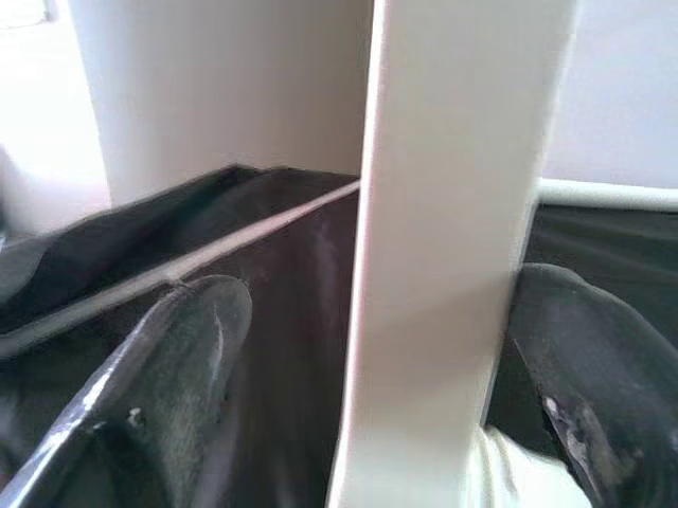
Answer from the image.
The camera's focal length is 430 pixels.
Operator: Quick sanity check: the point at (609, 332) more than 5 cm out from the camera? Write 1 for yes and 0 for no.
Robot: 1
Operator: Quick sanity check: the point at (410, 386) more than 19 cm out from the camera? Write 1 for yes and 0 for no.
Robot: 0
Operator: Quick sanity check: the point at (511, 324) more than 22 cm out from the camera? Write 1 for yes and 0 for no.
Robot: 0
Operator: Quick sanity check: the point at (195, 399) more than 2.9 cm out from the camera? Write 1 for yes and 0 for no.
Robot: 1
